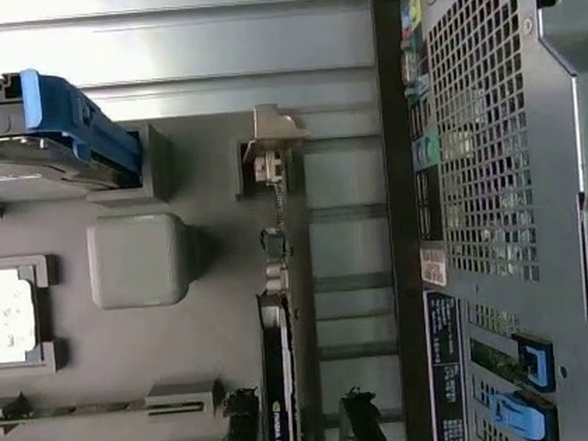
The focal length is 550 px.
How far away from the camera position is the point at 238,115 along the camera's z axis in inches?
12.40

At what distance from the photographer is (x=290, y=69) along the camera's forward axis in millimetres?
319

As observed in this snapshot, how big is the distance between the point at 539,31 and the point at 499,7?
0.028m

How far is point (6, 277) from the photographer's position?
11.26 inches

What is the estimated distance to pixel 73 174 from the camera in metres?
0.208

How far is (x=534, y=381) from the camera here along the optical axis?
0.592 feet

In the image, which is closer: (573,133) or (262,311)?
(573,133)

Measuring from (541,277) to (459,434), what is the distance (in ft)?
0.520

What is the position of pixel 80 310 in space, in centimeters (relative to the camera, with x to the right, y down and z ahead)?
(-12.1, 5.1, 30.3)

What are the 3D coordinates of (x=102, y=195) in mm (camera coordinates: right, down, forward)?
(-94, -12, 269)

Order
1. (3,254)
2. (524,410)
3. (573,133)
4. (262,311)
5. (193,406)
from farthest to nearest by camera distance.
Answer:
(3,254) → (193,406) → (262,311) → (524,410) → (573,133)

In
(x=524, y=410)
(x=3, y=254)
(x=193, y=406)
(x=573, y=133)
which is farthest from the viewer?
(x=3, y=254)

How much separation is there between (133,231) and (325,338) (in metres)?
0.176

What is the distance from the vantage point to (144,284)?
16.8 centimetres

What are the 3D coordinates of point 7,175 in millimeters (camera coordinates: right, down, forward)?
(-105, -16, 197)

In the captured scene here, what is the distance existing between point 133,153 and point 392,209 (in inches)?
5.52

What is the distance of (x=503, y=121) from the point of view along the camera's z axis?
197mm

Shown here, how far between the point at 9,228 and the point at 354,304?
0.200 m

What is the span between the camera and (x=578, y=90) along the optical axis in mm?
154

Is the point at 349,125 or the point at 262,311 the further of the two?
the point at 349,125

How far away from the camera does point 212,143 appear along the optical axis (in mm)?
313

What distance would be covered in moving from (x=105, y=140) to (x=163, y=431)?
17.6 cm
